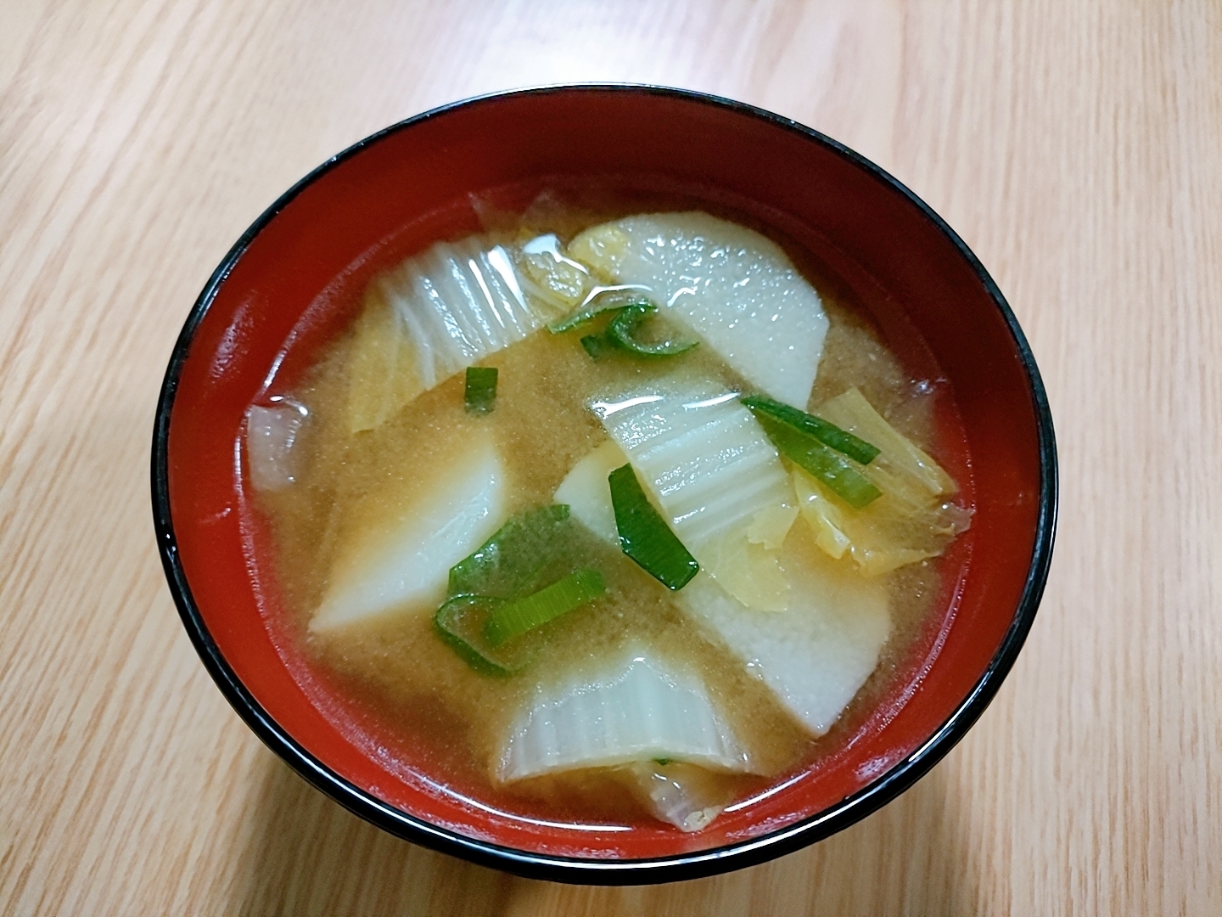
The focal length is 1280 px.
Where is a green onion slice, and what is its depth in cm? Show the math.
Location: (814, 428)
Endpoints: (744, 397), (877, 455)
Apparent size = √((877 − 744)² + (455 − 397)²) = 145 px
Actual size ≈ 2.0 cm
Depth = focal length × actual size / apparent size = 1280 × 2.0 / 145 = 17.7 cm
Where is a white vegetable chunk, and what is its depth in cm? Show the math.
Location: (720, 294)
Endpoints: (608, 222), (818, 357)
Apparent size = √((818 − 608)² + (357 − 222)²) = 250 px
Actual size ≈ 3.7 cm
Depth = focal length × actual size / apparent size = 1280 × 3.7 / 250 = 18.9 cm
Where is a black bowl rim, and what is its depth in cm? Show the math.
Location: (610, 866)
Endpoints: (164, 560), (1038, 591)
Apparent size = √((1038 − 164)² + (591 − 560)²) = 875 px
Actual size ≈ 9.7 cm
Depth = focal length × actual size / apparent size = 1280 × 9.7 / 875 = 14.2 cm
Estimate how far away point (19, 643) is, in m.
0.18
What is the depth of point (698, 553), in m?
0.17
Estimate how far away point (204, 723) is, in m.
0.18
